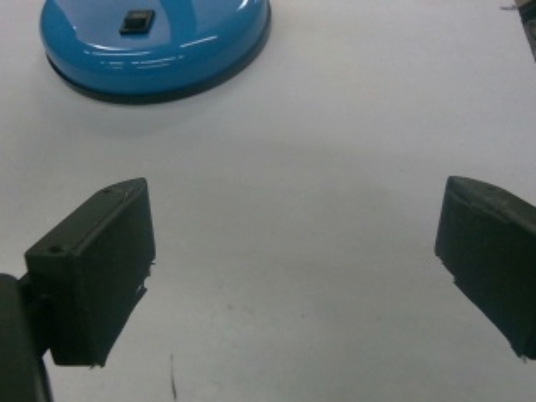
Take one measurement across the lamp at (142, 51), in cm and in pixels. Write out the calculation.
True span ≈ 12.1 cm
Opposite edges: (46, 51), (258, 51)
Span in pixels = 258 - 46 = 212 px
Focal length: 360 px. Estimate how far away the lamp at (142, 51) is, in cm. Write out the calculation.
Depth = focal length · true span / span in pixels = 360 · 12.1 / 212 = 20.5 cm
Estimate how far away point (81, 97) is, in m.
0.208
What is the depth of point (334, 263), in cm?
14.7
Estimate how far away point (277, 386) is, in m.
0.125
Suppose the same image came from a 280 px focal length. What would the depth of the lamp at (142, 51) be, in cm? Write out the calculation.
Depth = focal length · true span / span in pixels = 280 · 12.1 / 212 = 16.0 cm
